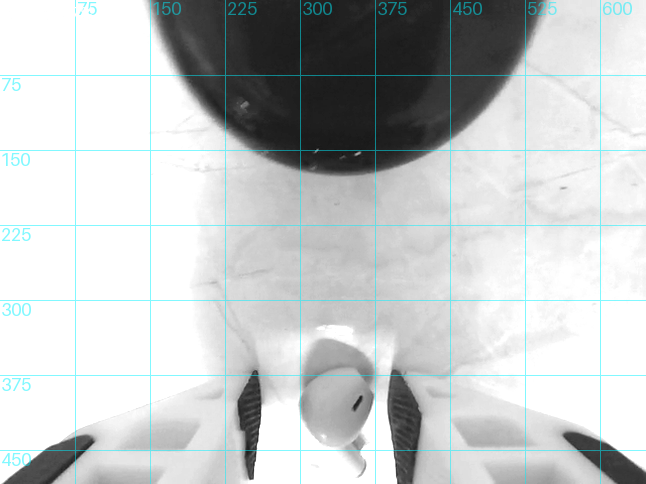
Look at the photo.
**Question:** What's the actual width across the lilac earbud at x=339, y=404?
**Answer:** Roughly 1.3 cm

